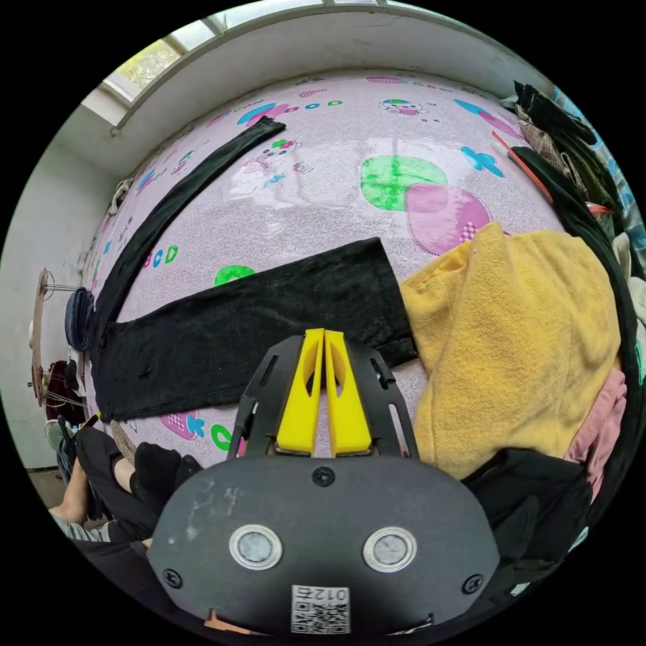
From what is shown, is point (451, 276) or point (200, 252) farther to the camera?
point (200, 252)

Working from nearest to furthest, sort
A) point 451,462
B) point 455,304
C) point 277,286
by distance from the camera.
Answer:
point 451,462 < point 455,304 < point 277,286

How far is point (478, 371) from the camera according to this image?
12.1 cm

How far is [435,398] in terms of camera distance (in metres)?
0.141

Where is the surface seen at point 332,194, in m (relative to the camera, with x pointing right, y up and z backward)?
(0.012, 0.207, -0.244)

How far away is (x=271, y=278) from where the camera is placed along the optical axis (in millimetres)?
244

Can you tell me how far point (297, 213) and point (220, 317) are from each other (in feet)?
0.632

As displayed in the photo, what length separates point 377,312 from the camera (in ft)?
0.673

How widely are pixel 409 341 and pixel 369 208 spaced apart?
0.620 feet

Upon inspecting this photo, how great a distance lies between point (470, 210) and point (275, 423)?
13.68 inches

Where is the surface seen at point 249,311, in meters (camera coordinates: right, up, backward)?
(-0.102, 0.028, -0.246)

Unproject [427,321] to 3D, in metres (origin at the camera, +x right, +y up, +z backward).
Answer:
(0.109, 0.011, -0.182)

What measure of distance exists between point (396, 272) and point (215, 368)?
0.918 ft

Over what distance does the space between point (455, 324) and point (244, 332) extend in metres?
0.246

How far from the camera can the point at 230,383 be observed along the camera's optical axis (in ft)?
0.797

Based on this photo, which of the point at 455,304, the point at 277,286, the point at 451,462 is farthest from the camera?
the point at 277,286

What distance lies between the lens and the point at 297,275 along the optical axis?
0.236 metres

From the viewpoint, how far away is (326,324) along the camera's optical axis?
8.71 inches

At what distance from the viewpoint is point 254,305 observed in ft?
0.805

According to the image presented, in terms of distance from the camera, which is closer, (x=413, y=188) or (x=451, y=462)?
(x=451, y=462)

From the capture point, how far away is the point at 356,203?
0.235m

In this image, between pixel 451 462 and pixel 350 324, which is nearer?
pixel 451 462

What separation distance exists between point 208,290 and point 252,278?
0.259 feet
